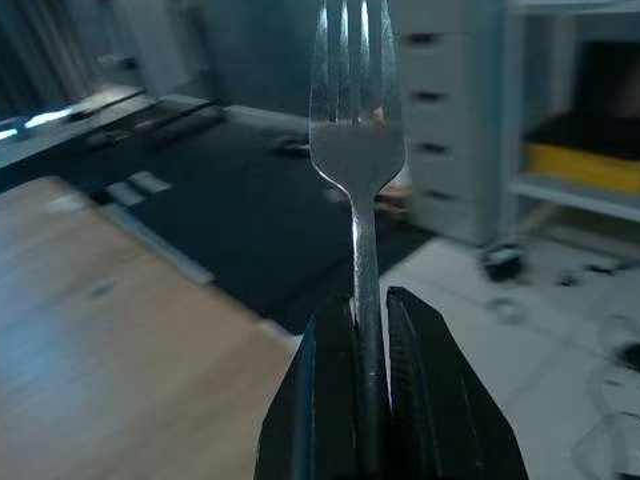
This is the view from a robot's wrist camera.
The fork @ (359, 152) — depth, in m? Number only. 0.126
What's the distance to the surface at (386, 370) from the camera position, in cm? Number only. 9.0
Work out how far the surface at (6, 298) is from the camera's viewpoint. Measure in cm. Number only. 38.2
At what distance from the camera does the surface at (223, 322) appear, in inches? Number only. 11.6
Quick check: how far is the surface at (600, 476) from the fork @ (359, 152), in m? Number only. 1.006
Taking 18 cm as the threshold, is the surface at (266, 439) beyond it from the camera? No
